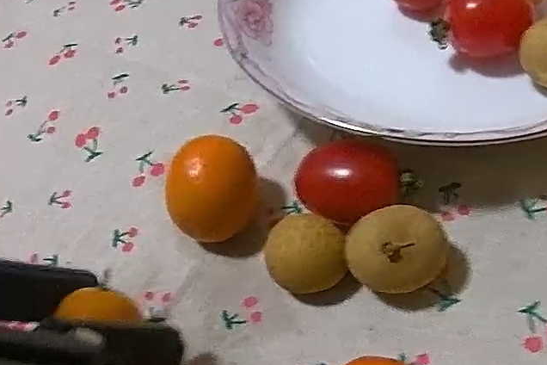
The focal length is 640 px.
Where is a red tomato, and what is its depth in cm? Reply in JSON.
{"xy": [346, 181], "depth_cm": 20.4}
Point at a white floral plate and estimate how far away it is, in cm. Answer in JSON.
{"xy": [312, 25], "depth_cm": 26.2}
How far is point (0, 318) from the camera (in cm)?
17.5
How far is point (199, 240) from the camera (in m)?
0.225
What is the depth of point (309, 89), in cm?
23.5
